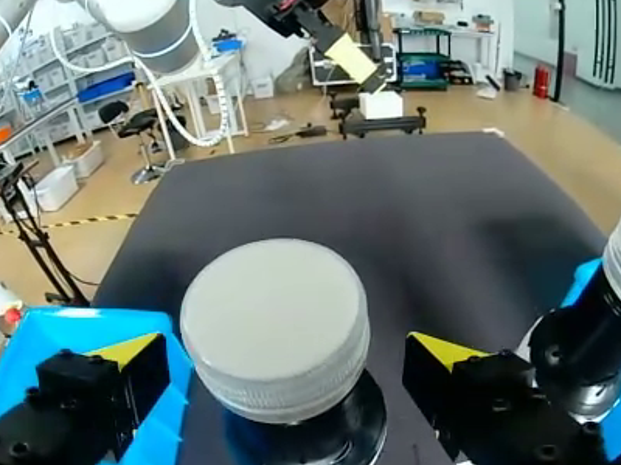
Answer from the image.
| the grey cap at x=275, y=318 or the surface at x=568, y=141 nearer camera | The grey cap at x=275, y=318. |
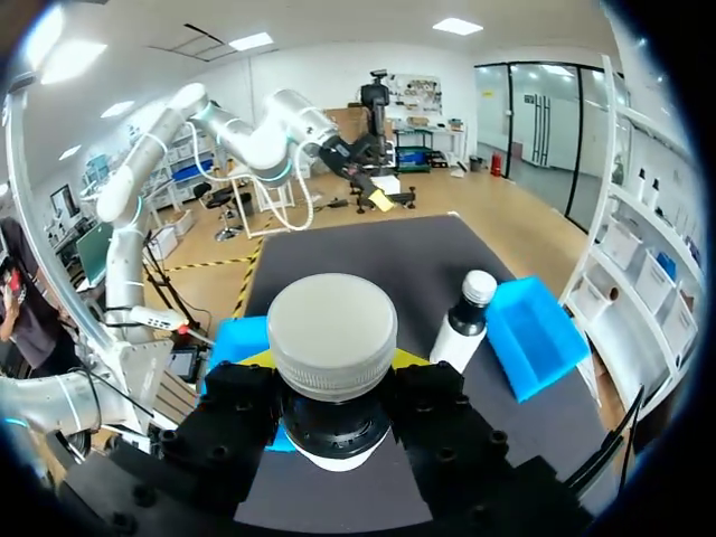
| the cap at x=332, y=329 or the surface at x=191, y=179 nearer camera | The cap at x=332, y=329. |
